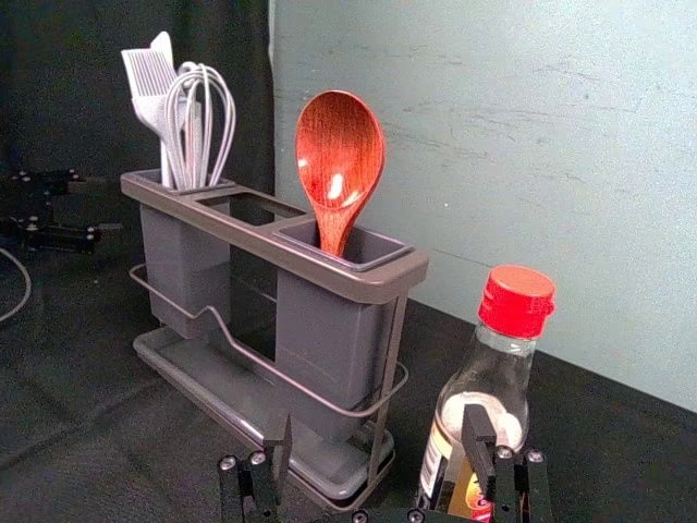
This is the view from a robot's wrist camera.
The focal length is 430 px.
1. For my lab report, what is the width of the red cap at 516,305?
3.0cm
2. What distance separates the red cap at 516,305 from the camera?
18.3cm
